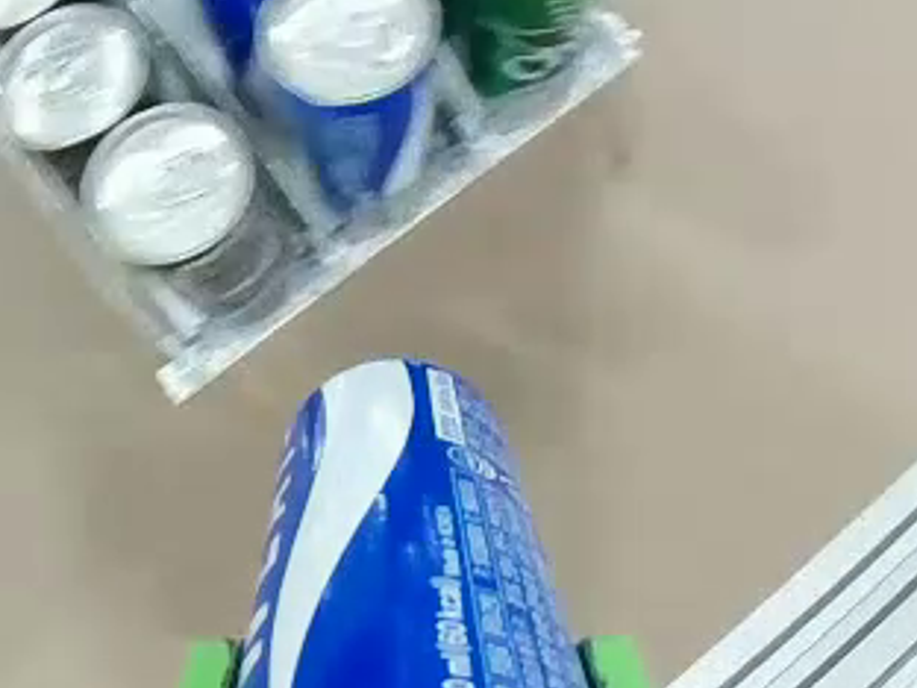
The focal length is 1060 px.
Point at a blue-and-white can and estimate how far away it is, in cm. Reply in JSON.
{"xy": [351, 27], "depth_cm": 31.2}
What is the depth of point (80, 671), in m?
0.428
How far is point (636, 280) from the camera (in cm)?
44.4
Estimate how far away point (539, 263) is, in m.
0.447
